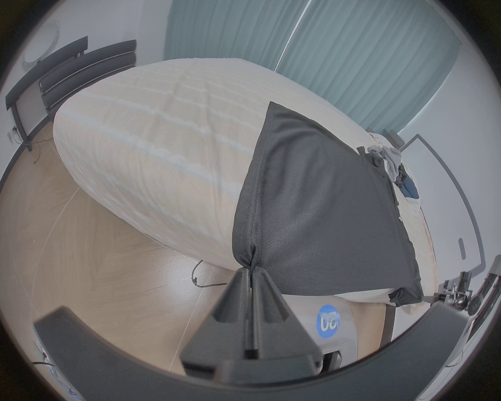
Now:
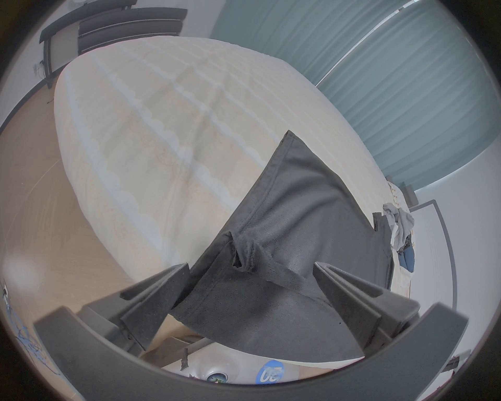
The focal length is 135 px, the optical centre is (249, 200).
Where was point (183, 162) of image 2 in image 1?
[206, 134]
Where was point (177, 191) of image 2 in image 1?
[210, 148]
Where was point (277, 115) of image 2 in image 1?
[252, 100]
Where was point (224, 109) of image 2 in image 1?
[215, 104]
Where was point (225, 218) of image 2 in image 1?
[245, 157]
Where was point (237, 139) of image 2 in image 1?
[233, 119]
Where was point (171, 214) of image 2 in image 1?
[211, 160]
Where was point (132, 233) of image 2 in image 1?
[189, 174]
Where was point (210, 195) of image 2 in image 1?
[231, 147]
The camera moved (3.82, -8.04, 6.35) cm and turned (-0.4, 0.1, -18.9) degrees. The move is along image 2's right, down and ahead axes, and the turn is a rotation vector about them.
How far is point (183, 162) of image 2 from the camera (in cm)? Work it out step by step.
In image 1: (206, 134)
Lens distortion: too large to triangulate
Estimated depth: about 12.9 cm
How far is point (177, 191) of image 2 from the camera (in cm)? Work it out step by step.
In image 1: (210, 148)
Lens distortion: too large to triangulate
Estimated depth: about 11.7 cm
